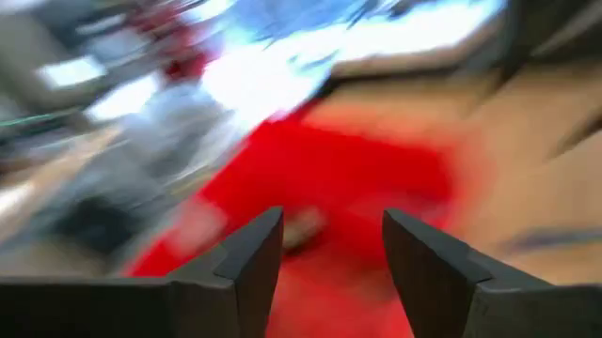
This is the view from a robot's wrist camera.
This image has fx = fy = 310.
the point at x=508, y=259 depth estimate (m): 0.30
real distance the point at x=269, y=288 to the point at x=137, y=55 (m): 3.16
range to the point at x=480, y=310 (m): 0.06
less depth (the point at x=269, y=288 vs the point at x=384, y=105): point at x=269, y=288
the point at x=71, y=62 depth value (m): 2.39
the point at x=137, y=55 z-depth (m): 2.68
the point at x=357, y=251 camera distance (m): 0.36
